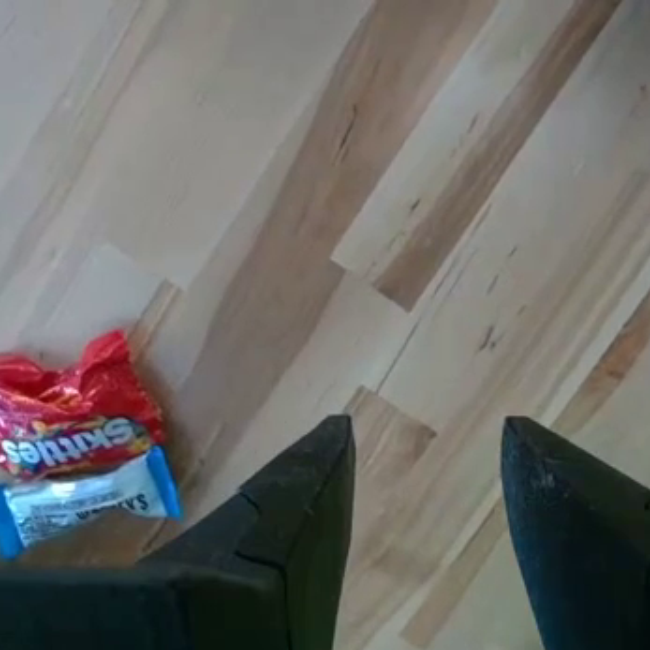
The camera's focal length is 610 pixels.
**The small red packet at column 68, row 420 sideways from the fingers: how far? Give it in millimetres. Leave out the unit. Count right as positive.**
-140

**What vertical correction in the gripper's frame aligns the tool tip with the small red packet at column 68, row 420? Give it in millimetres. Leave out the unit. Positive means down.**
61

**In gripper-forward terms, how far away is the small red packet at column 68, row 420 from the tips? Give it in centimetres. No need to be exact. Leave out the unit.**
13

